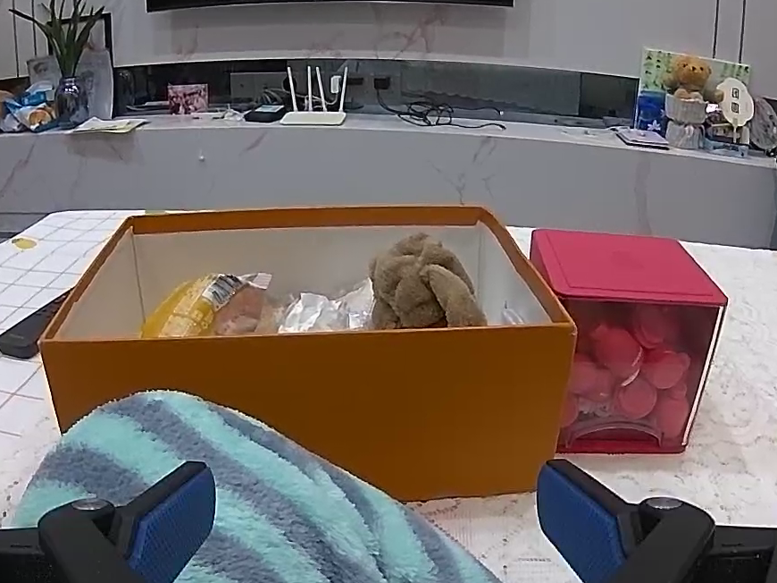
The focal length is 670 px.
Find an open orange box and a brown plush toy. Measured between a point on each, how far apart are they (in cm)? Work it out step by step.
Open orange box: pixel (312, 396), depth ≈ 34.3 cm
Brown plush toy: pixel (423, 284), depth ≈ 36.9 cm
Difference across the image ≈ 8.3 cm
Depth difference = 36.9 - 34.3 = 2.6 cm
Straight-line distance = sqrt(difference across the image^2 + depth difference^2) = sqrt(8.3^2 + 2.6^2) = 8.7 cm
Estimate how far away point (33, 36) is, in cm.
208.3
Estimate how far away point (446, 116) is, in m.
1.995
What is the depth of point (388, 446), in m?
0.363
